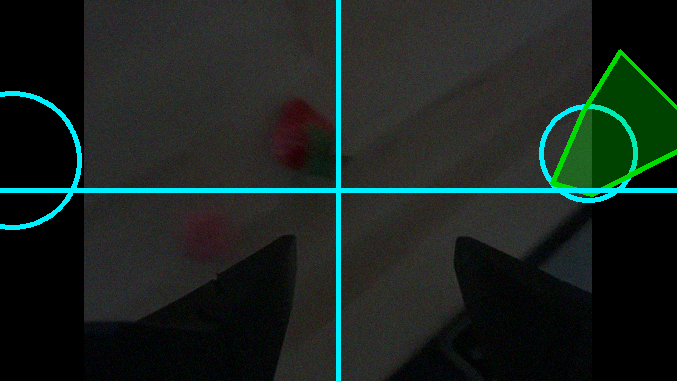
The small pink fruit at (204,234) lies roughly 0.11 meters from the fingertips.
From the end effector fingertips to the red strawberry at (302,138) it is 0.10 meters.
